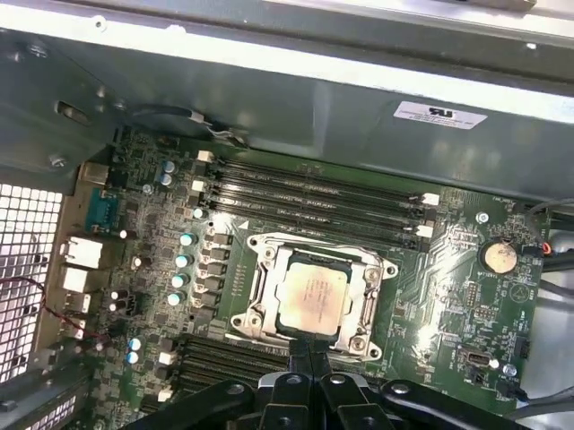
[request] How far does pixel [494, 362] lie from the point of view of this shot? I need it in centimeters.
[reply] 22.0cm
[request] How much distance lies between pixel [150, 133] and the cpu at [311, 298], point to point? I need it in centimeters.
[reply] 16.2cm
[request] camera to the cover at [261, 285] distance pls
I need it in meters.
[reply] 0.239m
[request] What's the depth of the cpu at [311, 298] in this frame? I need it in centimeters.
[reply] 23.2cm
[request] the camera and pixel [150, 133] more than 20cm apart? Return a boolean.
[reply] True
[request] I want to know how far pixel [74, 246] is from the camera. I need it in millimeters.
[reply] 224mm
